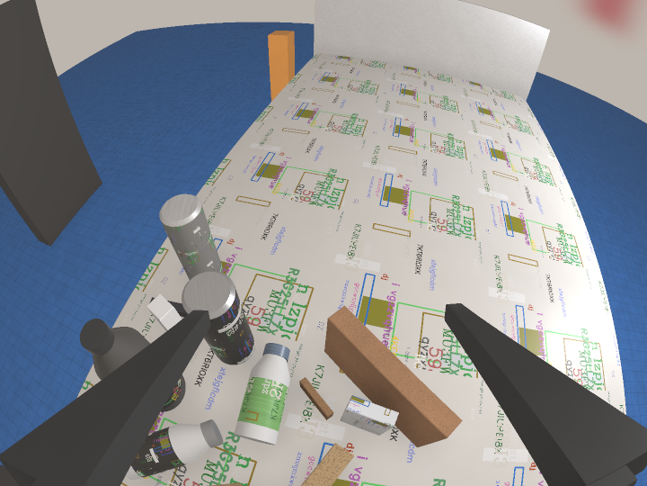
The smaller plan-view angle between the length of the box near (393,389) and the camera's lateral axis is 50°.
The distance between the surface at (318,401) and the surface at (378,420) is 3 inches.
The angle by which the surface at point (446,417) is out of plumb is 90°.
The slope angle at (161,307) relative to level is 0°.
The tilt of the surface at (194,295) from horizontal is 0°.
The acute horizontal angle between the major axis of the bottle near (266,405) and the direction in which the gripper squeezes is 79°.
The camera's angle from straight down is 40°.
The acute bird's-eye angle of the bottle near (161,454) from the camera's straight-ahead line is 60°.
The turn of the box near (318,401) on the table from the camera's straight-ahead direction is 39°.
